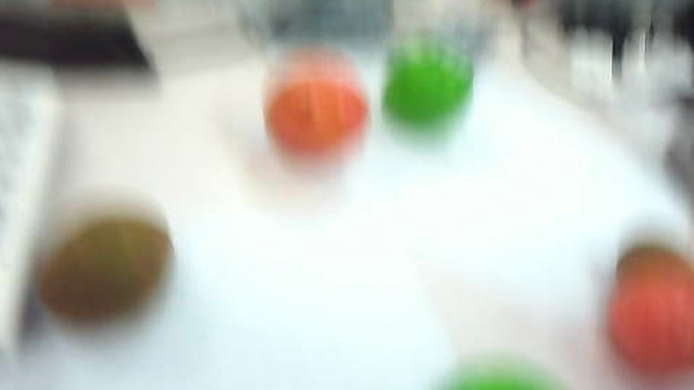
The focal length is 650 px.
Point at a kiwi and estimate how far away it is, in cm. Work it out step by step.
Location: (106, 270)
Endpoints: (72, 235), (142, 304)
Size in pixels = √((142 - 72)² + (304 - 235)²) = 98 px
True size ≈ 4.8 cm
Distance from the camera = focal length × true size / size in pixels = 650 × 4.8 / 98 = 31.8 cm
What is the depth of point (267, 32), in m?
0.664
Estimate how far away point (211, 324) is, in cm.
36.1
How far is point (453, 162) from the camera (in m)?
0.592
